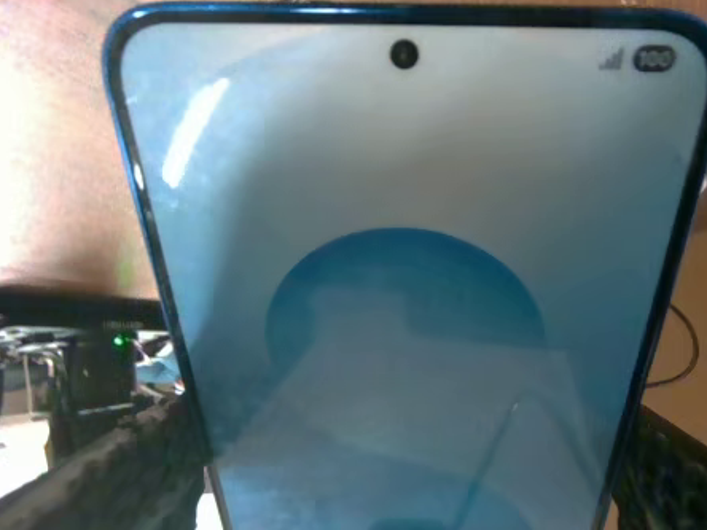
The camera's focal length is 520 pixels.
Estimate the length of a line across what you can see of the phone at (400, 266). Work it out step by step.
True size ≈ 7.4 cm
Edges: (153, 264), (675, 269)
Size in the image = √((675 - 153)² + (269 - 264)²) = 522 px
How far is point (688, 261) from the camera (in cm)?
80.1
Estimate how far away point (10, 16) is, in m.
0.17
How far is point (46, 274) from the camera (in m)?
0.39
